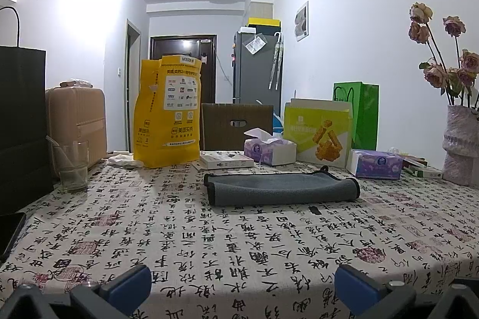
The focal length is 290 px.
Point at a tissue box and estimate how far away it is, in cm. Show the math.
Pixel: (269, 151)
Edges: (246, 140), (295, 160)
Apparent size = √((295 − 246)² + (160 − 140)²) = 53 px
Real size ≈ 15.6 cm
Depth = focal length × real size / apparent size = 290 × 15.6 / 53 = 85.4 cm
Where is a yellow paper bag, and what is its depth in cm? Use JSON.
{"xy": [167, 133], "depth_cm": 72.8}
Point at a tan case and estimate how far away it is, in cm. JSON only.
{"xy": [75, 111], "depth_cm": 57.9}
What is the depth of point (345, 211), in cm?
47.9
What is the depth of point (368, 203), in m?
0.516
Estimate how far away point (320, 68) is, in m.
2.037
